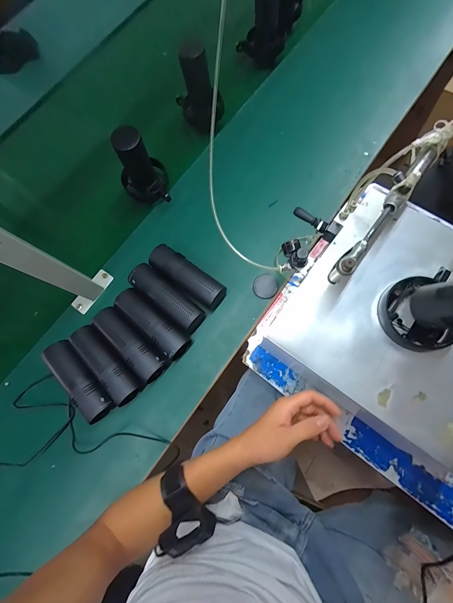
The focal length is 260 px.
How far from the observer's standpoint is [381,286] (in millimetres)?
377

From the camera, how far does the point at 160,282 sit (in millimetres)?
503

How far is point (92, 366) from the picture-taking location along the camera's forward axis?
1.551 ft

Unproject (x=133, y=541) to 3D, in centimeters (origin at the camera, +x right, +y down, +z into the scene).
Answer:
(-11.7, 30.2, 32.7)

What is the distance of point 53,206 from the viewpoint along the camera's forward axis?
2.037ft

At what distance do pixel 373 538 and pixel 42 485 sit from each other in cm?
59.6

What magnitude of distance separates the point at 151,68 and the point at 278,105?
29.9 cm

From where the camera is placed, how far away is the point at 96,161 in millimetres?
628

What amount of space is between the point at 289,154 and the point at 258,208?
0.165 m

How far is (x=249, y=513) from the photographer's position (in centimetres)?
39.3

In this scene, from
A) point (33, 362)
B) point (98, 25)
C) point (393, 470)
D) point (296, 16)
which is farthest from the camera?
point (98, 25)

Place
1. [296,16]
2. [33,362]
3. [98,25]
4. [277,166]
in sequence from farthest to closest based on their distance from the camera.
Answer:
1. [98,25]
2. [296,16]
3. [277,166]
4. [33,362]

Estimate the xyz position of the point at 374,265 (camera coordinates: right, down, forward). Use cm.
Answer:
(22.0, -5.4, 38.7)

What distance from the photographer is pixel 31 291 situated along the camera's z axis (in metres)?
1.084

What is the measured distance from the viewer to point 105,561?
11.65 inches

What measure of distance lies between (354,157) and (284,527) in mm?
726

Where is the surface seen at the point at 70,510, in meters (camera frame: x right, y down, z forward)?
(-0.295, 0.395, 0.491)

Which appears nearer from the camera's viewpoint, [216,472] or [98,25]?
[216,472]

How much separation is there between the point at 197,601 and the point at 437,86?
1.786 metres

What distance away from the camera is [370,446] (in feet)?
1.531

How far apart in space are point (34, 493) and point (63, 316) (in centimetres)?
33.0

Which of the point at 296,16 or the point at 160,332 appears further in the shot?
the point at 296,16
